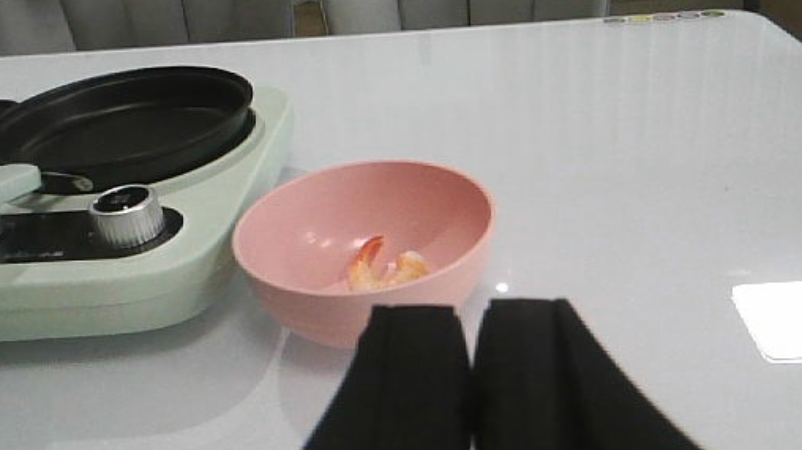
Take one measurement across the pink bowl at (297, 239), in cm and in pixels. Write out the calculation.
Real size ~ 12.8 cm
Opposite edges: (253, 290), (490, 199)
Size in pixels = sqrt((490 - 253)**2 + (290 - 199)**2) = 254 px
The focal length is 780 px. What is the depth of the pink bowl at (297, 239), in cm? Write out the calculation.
Distance = focal length * real size / size in pixels = 780 * 12.8 / 254 = 39.3 cm
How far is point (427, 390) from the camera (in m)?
0.090
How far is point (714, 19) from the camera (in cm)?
86.0
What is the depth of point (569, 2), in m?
1.243
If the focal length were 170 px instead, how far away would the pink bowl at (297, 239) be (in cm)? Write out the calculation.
Distance = focal length * real size / size in pixels = 170 * 12.8 / 254 = 8.6 cm
